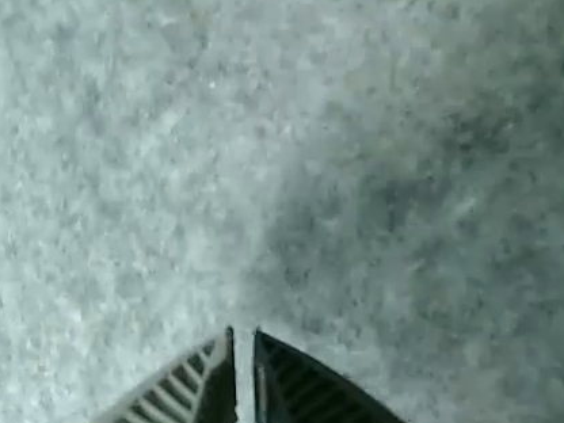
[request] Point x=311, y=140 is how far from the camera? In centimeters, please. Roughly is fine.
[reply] Approximately 11cm
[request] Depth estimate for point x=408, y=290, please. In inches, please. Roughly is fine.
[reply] Approximately 4in
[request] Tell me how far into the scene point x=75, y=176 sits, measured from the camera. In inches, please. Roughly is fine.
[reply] Approximately 5in
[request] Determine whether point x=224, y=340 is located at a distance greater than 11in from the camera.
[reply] Nope
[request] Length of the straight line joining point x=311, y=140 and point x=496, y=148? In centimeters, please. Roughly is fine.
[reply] Approximately 3cm
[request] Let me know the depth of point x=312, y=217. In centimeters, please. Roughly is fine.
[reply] Approximately 11cm
